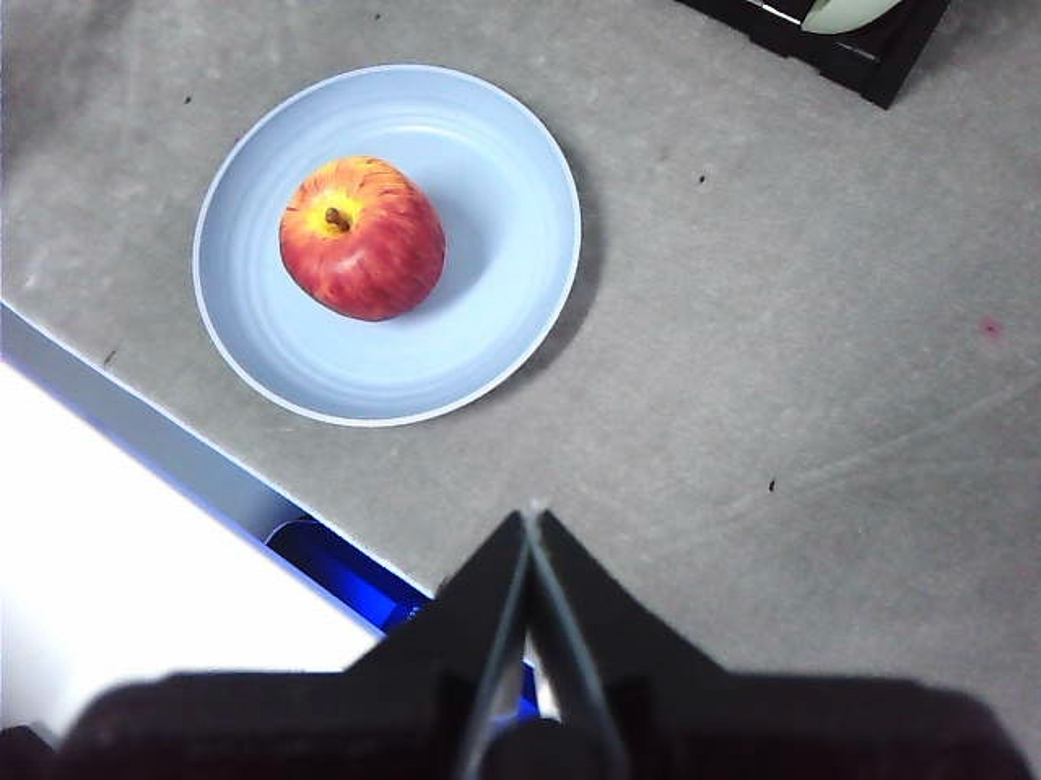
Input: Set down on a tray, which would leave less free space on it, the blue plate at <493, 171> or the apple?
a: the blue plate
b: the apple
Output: a
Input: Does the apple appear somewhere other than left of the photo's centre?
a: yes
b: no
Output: b
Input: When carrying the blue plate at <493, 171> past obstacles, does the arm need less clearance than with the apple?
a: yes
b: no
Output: b
